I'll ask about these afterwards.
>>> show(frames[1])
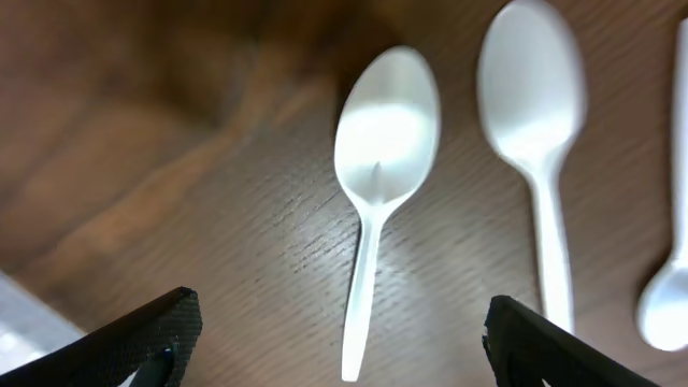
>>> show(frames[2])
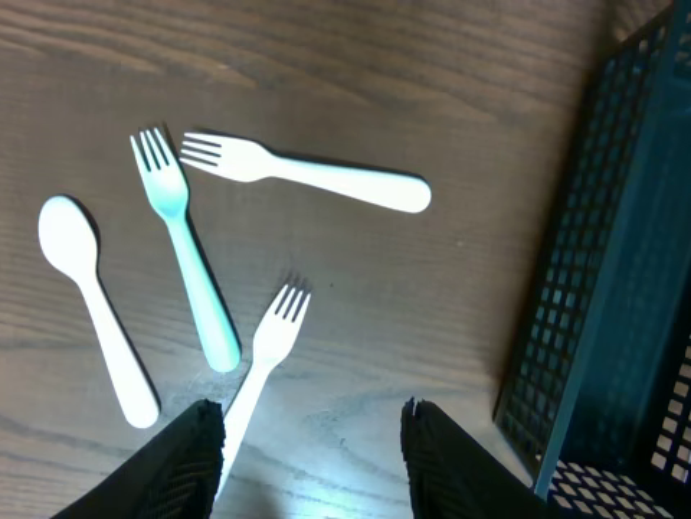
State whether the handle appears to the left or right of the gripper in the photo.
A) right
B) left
B)
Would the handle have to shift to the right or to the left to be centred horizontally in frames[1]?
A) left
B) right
A)
